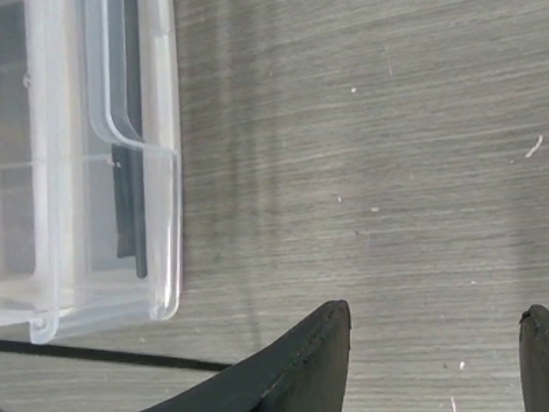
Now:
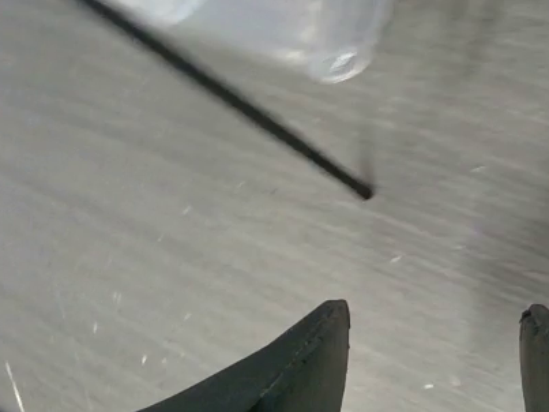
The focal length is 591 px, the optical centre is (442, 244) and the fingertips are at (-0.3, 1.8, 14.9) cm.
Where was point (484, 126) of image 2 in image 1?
[294, 294]
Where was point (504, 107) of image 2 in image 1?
[302, 278]
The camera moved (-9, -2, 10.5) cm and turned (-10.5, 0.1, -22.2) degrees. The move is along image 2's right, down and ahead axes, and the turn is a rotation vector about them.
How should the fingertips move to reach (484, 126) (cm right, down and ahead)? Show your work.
Match in image 1: (294, 294)
Lens distortion: small
Without the rotation = (294, 294) rotated by (10.5, -0.1, 22.2) degrees = (304, 127)
Shift in x = 304 - 484 = -180 px
Pixels from centre = 304 - 442 = -138 px
Depth = (focal length * move right - pixels from centre * move ahead) / shift = (591 * (-9) - (-138) * 10.5) / (-180) = (-5319 - (-1449)) / (-180) = -3870 / (-180) = 21.5 cm
Right of the camera = (x - centre x) * depth / focal length = (484 - 442) * 21.5 / 591 = 1.5 cm
Down from the camera = (y - centre y) * depth / focal length = (126 - 244) * 21.5 / 591 = -4.3 cm
From the fingertips = (right, down, depth) - fingertips = (1.5, -4.3, 21.5) - (-0.3, 1.8, 14.9) = (1.8, -6.1, 6.6) cm
Would the fingertips close on that exact spot? no
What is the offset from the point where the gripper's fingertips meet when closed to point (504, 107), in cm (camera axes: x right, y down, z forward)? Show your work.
Match in image 1: (302, 278)
Lens distortion: small
Without the rotation = (302, 278) rotated by (10.5, -0.1, 22.2) degrees = (317, 115)
Shift in x = 317 - 504 = -187 px
Pixels from centre = 317 - 442 = -125 px
Depth = (focal length * move right - pixels from centre * move ahead) / shift = (591 * (-9) - (-125) * 10.5) / (-187) = (-5319 - (-1312.5)) / (-187) = -4006.5 / (-187) = 21.4 cm
Right of the camera = (x - centre x) * depth / focal length = (504 - 442) * 21.4 / 591 = 2.2 cm
Down from the camera = (y - centre y) * depth / focal length = (107 - 244) * 21.4 / 591 = -5.0 cm
From the fingertips = (right, down, depth) - fingertips = (2.2, -5.0, 21.4) - (-0.3, 1.8, 14.9) = (2.5, -6.8, 6.5) cm
Would the fingertips close on that exact spot? no
